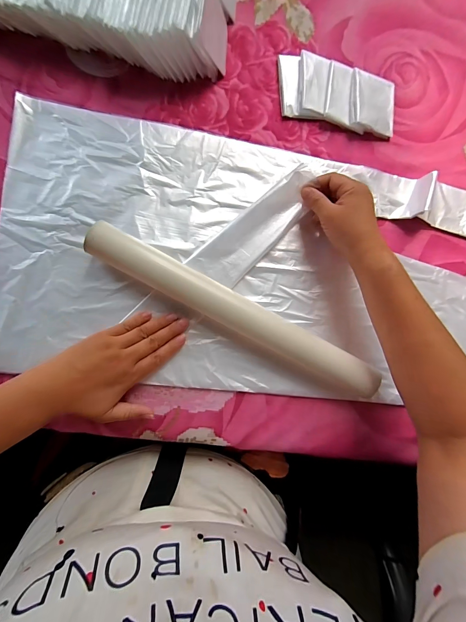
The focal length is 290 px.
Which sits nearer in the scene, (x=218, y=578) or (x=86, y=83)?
(x=218, y=578)

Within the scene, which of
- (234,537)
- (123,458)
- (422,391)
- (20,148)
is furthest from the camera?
(123,458)

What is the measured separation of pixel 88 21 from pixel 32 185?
0.18m

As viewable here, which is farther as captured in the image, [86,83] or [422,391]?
[86,83]

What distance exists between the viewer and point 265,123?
0.38m

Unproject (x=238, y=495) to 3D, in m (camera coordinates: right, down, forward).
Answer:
(0.007, 0.223, 0.352)

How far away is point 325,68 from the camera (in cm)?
38.0

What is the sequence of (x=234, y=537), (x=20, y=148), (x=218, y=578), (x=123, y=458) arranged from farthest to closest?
1. (x=123, y=458)
2. (x=20, y=148)
3. (x=234, y=537)
4. (x=218, y=578)

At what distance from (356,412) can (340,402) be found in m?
0.03

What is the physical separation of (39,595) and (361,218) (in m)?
0.40

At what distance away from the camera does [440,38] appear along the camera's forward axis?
0.42 m

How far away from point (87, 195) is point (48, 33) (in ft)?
0.60

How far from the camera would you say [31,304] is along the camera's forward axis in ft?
1.05

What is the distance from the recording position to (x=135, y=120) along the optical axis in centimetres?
34.4

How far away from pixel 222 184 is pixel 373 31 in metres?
0.32

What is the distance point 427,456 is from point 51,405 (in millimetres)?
355

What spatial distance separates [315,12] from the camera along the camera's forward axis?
0.40 m

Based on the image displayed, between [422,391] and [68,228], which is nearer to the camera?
[422,391]

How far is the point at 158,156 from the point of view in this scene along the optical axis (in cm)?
34.6

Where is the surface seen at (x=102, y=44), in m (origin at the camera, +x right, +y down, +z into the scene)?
(-0.149, -0.304, 0.332)

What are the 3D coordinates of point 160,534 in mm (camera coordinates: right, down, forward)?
(-58, 178, 232)

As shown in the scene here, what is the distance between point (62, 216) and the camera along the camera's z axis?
329 mm

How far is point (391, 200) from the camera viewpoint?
1.273ft
